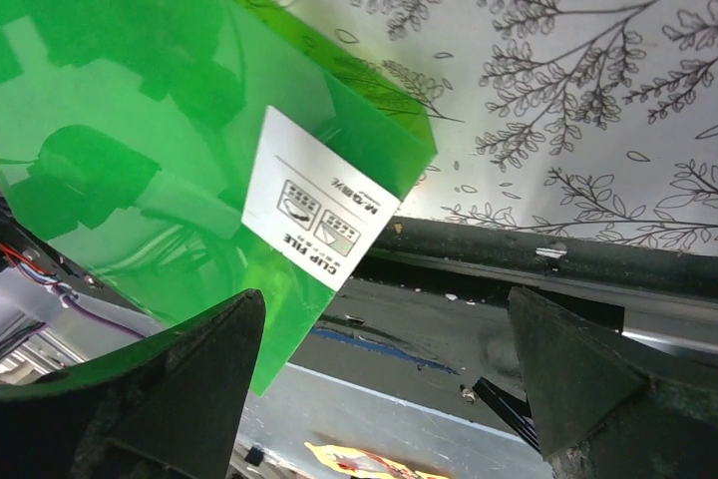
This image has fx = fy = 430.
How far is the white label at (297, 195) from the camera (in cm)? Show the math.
Real size ≈ 5.3 cm
Edge pixels: (254, 163), (368, 247)
Apparent size = √((368 − 254)² + (247 − 163)²) = 142 px
Distance = focal length × real size ÷ apparent size = 430 × 5.3 ÷ 142 = 16.0 cm
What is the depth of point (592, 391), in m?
0.089
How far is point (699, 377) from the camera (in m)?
0.071
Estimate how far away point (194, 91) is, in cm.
15.9
